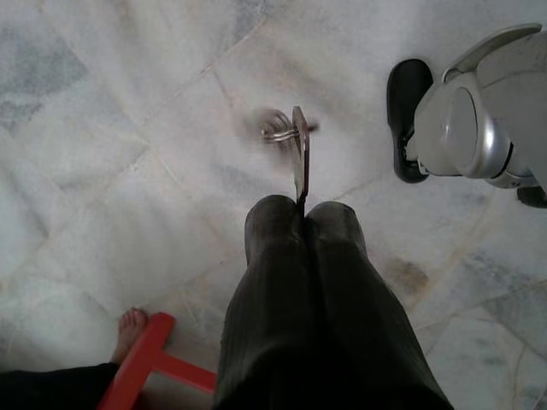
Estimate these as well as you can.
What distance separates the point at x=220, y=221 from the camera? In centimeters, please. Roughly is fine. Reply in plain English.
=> In this image, the depth of the point at x=220, y=221 is roughly 72 centimeters.
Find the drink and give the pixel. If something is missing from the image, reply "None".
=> None
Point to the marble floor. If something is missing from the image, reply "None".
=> x=111, y=171
